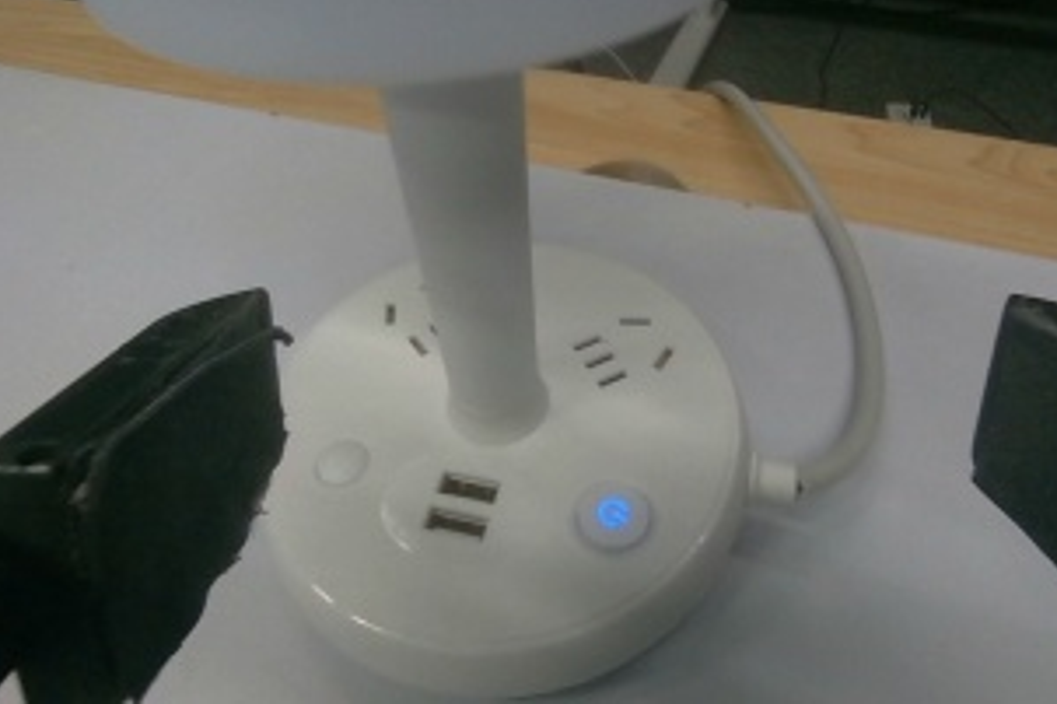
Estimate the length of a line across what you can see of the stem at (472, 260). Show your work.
Real span ≈ 2.0 cm
Edge pixels: (422, 265), (531, 256)
Apparent span = sqrt((531 - 422)^2 + (265 - 256)^2) = 109 px
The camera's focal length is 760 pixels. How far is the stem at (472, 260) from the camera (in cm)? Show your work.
Distance from the camera = focal length * real span / apparent span = 760 * 2.0 / 109 = 13.9 cm
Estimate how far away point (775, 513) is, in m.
0.194
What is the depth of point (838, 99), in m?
1.462
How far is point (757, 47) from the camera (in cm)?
160.2
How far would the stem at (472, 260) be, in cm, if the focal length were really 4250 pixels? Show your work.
Distance from the camera = focal length * real span / apparent span = 4250 * 2.0 / 109 = 78.0 cm
